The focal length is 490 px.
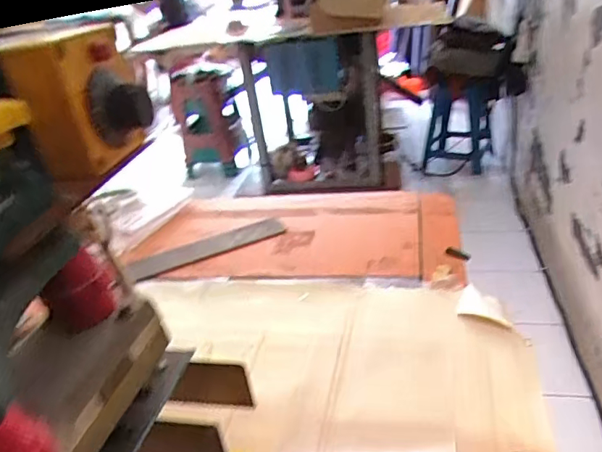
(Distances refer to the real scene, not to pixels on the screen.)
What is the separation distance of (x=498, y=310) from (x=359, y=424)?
0.639ft

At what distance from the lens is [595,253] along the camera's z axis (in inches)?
51.48

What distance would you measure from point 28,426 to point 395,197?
60.7 centimetres

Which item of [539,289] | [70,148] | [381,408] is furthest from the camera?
[539,289]

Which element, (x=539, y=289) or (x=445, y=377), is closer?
(x=445, y=377)

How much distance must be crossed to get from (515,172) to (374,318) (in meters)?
2.302

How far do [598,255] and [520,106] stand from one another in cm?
110.3

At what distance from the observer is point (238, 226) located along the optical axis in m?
0.756

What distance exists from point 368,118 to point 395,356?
2.079 meters

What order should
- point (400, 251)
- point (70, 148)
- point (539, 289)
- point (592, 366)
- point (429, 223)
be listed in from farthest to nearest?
point (539, 289), point (592, 366), point (429, 223), point (400, 251), point (70, 148)

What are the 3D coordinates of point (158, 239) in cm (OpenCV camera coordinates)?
(-21.5, 2.0, 76.1)

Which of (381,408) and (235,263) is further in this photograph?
(235,263)

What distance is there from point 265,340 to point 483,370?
21.4 cm

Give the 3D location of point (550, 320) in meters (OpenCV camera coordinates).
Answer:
(0.835, 0.315, 1.584)

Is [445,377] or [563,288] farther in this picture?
[563,288]

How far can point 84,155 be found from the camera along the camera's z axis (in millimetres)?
294

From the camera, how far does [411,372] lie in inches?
17.35

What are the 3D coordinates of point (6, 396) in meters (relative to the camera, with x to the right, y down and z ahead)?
(-0.105, 0.061, 0.184)

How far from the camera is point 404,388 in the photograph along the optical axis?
0.426m

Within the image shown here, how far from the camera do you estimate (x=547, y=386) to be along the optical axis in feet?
4.529

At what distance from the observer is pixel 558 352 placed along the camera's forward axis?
1457 millimetres

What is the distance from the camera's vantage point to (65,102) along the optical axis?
11.17 inches

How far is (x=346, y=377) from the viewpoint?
0.441m
